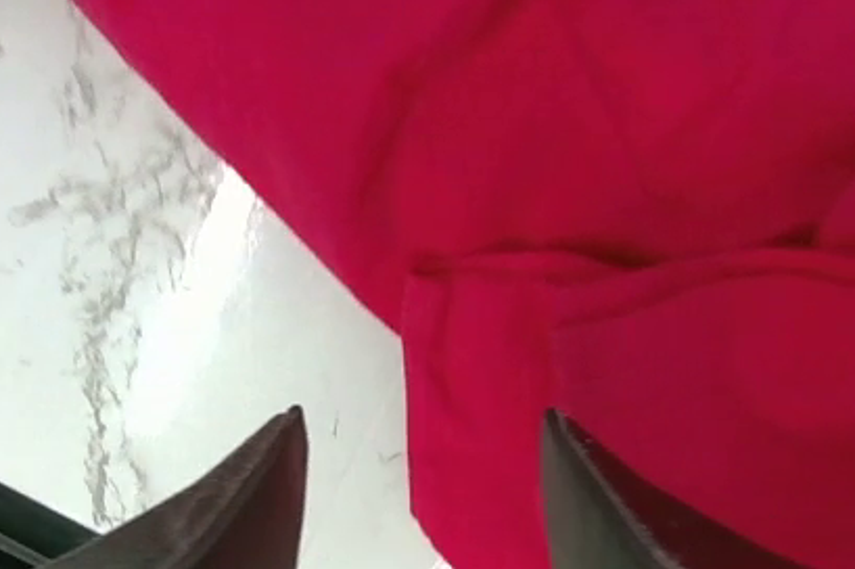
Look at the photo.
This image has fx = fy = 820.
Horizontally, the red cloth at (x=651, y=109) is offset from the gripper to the right.
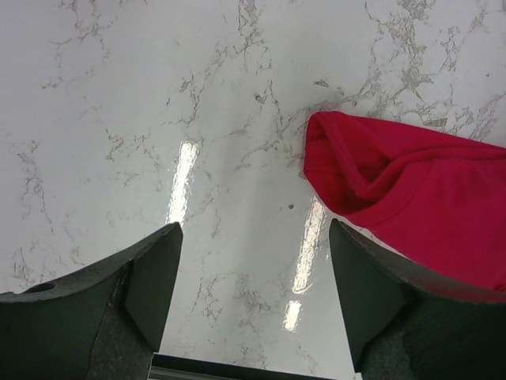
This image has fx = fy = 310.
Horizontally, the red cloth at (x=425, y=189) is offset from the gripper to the right.
